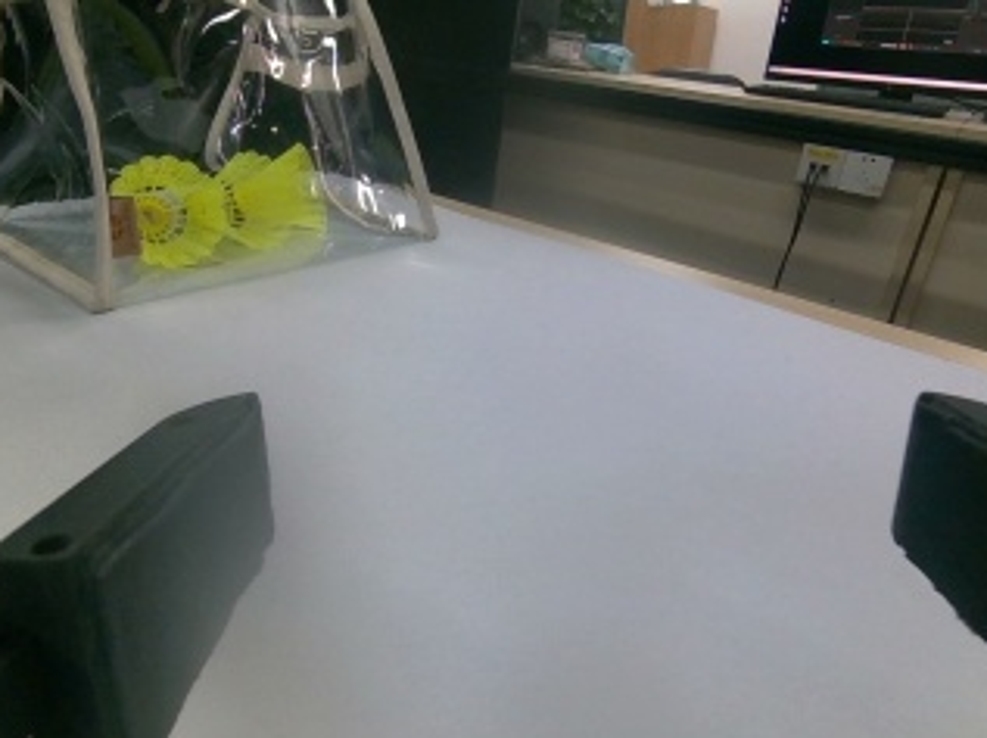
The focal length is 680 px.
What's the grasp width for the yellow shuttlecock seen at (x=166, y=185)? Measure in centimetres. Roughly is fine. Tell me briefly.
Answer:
The yellow shuttlecock seen at (x=166, y=185): about 5 cm.
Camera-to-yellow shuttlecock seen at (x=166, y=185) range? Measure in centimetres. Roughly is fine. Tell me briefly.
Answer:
37 cm or so.
